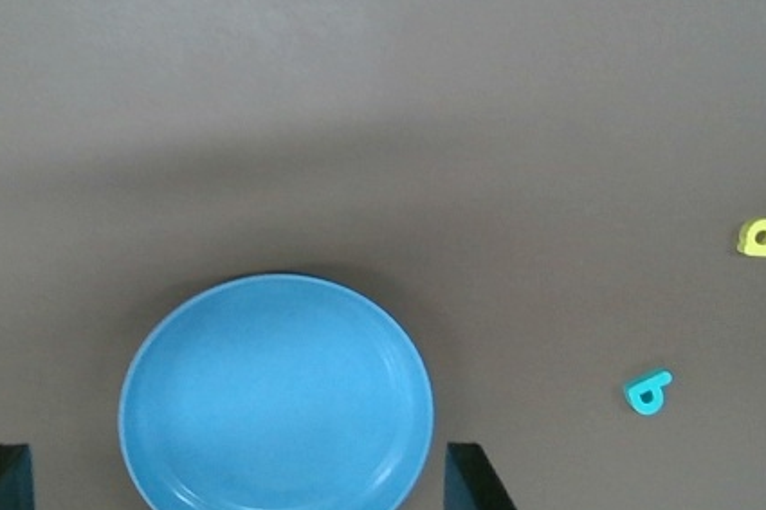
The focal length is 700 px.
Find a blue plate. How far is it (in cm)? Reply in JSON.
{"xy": [276, 399], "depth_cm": 45.6}
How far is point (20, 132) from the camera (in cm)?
42.0
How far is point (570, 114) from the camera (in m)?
0.434
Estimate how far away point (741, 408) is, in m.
0.479
